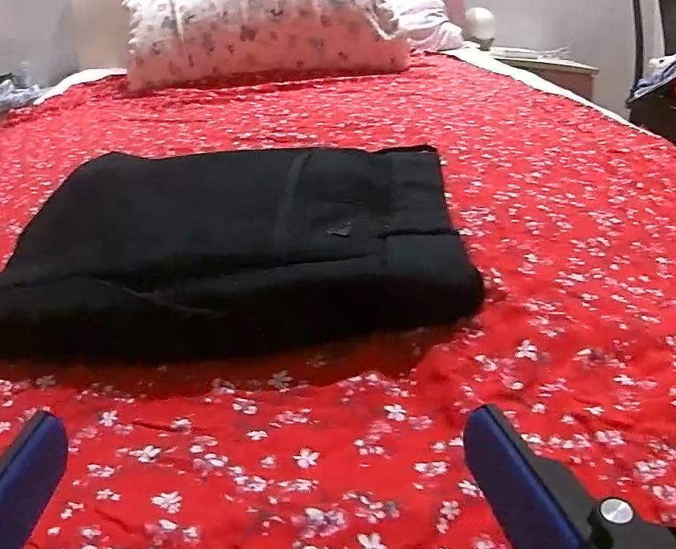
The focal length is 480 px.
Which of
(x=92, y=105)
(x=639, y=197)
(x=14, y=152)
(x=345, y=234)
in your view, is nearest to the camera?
(x=345, y=234)

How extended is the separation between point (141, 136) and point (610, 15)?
206.2 centimetres

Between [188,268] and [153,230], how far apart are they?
0.270ft

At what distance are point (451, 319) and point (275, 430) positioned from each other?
111 mm

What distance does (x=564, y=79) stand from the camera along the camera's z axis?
1534mm

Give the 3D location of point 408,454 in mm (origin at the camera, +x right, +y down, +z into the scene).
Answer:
(29, 71, 180)

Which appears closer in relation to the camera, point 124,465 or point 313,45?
point 124,465

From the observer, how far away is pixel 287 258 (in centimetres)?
24.6

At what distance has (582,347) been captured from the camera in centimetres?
23.1

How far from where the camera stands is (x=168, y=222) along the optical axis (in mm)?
309

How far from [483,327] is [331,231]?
111 millimetres

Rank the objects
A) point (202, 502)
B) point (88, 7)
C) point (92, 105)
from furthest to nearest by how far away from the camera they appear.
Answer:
point (88, 7), point (92, 105), point (202, 502)

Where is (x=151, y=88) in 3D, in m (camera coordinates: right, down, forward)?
(-0.434, -0.452, 1.029)

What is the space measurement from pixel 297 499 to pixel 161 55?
110.4cm

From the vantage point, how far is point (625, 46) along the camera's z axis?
1732 millimetres

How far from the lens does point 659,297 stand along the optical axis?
28.5cm

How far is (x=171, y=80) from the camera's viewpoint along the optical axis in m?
1.024

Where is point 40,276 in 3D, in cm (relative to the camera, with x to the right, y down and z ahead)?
(-17.3, 0.1, 24.4)

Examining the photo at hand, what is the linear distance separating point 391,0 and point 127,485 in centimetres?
116.7

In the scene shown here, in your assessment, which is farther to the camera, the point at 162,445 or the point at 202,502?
the point at 162,445

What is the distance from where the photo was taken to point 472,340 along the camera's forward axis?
0.785 feet

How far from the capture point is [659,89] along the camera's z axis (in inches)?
48.72

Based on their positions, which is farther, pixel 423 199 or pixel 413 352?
pixel 423 199
